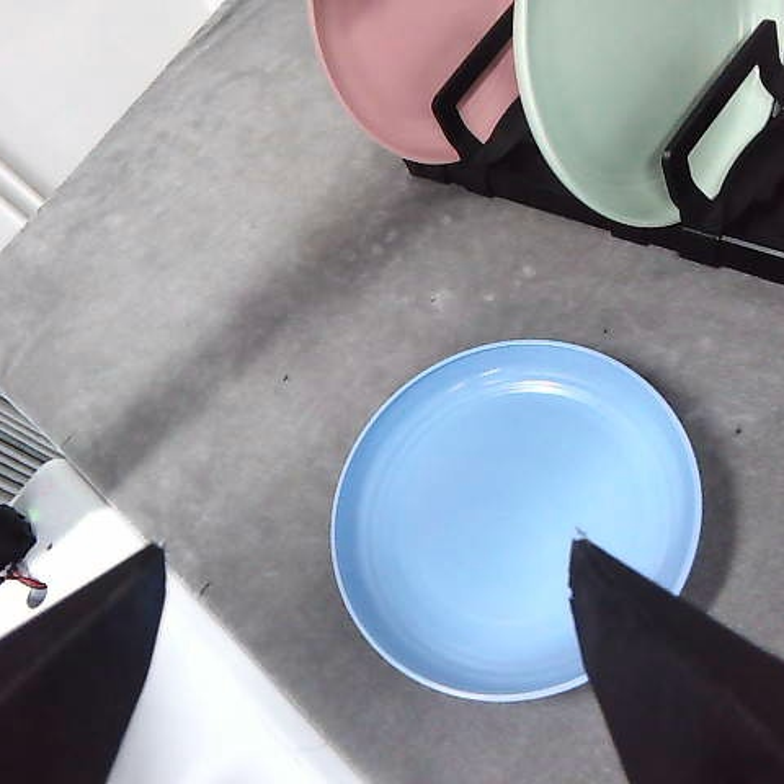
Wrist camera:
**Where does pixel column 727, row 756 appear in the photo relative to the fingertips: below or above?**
Pixel column 727, row 756 appears below the fingertips in the photo.

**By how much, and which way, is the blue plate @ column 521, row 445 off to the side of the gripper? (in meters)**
It comes to 0.088 m right.

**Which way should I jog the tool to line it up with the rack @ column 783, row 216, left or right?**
I'd say right.

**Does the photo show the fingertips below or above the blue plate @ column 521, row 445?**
In the photo, the fingertips are below the blue plate @ column 521, row 445.

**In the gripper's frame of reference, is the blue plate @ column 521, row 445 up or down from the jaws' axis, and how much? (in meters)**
It's 0.109 m down.

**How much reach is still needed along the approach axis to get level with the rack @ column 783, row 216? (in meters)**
Still 0.310 m.

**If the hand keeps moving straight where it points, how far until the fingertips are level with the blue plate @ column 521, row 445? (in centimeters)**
27.5 cm or so.

